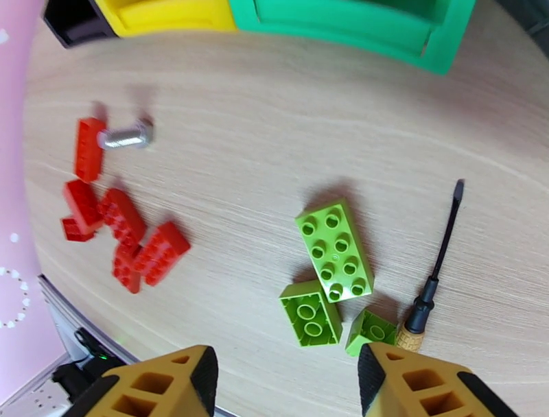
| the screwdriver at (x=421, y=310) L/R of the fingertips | right |
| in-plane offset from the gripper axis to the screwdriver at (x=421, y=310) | right by 91 mm and down by 52 mm |
